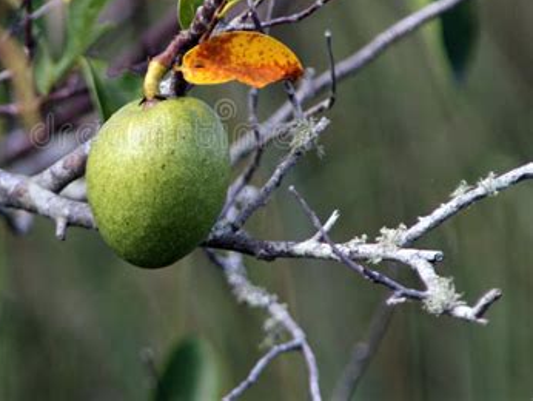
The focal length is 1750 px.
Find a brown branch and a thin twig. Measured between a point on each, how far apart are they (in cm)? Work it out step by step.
Brown branch: pixel (307, 10), depth ≈ 92.2 cm
Thin twig: pixel (350, 261), depth ≈ 86.1 cm
Gap in the image plane ≈ 12.9 cm
Depth gap = 92.2 - 86.1 = 6.1 cm
Straight-line distance = √(gap in the image plane² + depth gap²) = √(12.9² + 6.1²) = 14.3 cm
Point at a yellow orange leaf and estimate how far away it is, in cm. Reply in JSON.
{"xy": [241, 60], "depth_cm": 87.6}
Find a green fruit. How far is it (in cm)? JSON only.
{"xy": [157, 179], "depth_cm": 87.2}
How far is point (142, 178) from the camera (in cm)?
87.4
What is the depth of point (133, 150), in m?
0.877
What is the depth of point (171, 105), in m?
0.886
